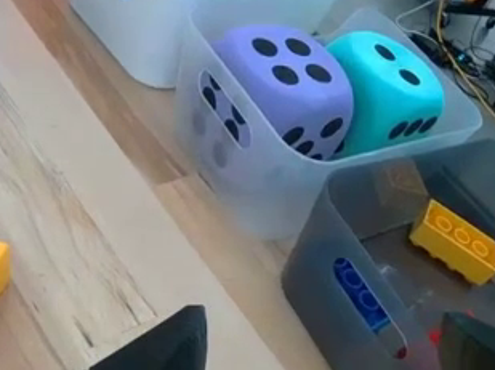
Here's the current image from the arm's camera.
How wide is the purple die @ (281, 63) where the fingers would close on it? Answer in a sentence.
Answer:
In reality, the purple die @ (281, 63) is 9.1cm wide.
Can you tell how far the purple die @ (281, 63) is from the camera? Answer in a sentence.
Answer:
The range from the camera to the purple die @ (281, 63) is 31.2cm.
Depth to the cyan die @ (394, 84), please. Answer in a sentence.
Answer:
From where the picture was taken, the cyan die @ (394, 84) is about 34.9cm away.
